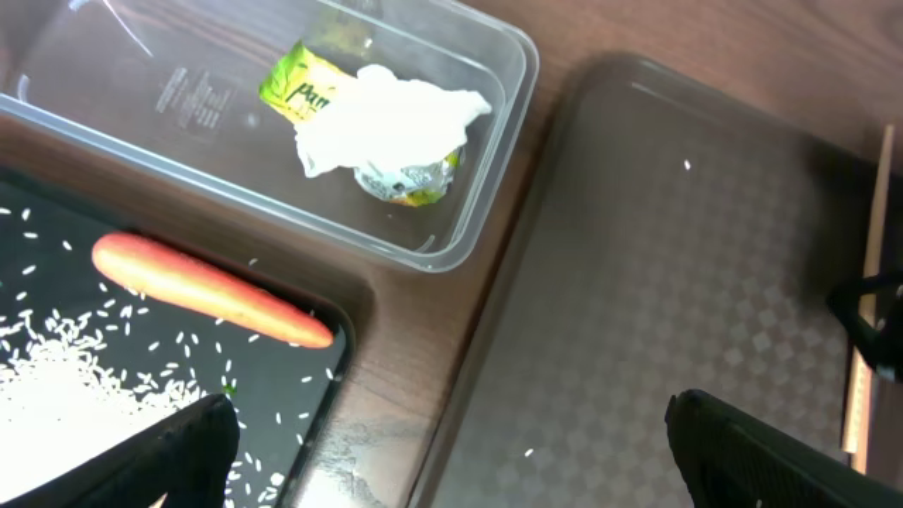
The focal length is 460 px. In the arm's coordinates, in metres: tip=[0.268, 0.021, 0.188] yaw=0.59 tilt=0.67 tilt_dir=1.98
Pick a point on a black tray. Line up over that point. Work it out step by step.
Black tray: at (271, 364)
Going straight down, the gripper lands at: (408, 370)
Offset right in the picture ≈ -0.082 m
Offset up in the picture ≈ 0.003 m
Picture right, in the arm's axes = (cos(yaw), sin(yaw)) = (cos(0.59), sin(0.59)) = (0.831, 0.556)
Picture up, in the arm's axes = (-sin(yaw), cos(yaw)) = (-0.556, 0.831)
Move = offset right × picture right + offset up × picture up = -0.082 × (0.831, 0.556) + 0.003 × (-0.556, 0.831) = (-0.070, -0.043) m
Goal = tip + move = (0.268, 0.021) + (-0.070, -0.043) = (0.198, -0.022) m
Length of the move = √((-0.070)² + (-0.043)²) = 0.082 m
Already lined up (within 0.02 m)? 0.082 ≥ 0.02, so no
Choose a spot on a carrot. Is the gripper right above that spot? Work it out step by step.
Carrot: at (143, 265)
Going straight down, the gripper lands at: (408, 370)
Offset right in the picture ≈ -0.147 m
Offset up in the picture ≈ 0.057 m
Picture right, in the arm's axes = (cos(yaw), sin(yaw)) = (cos(0.59), sin(0.59)) = (0.831, 0.556)
Picture up, in the arm's axes = (-sin(yaw), cos(yaw)) = (-0.556, 0.831)
Move = offset right × picture right + offset up × picture up = -0.147 × (0.831, 0.556) + 0.057 × (-0.556, 0.831) = (-0.154, -0.034) m
Goal = tip + move = (0.268, 0.021) + (-0.154, -0.034) = (0.114, -0.013) m
Length of the move = √((-0.154)² + (-0.034)²) = 0.158 m
Lined up (within 0.02 m)? 0.158 ≥ 0.02, so no
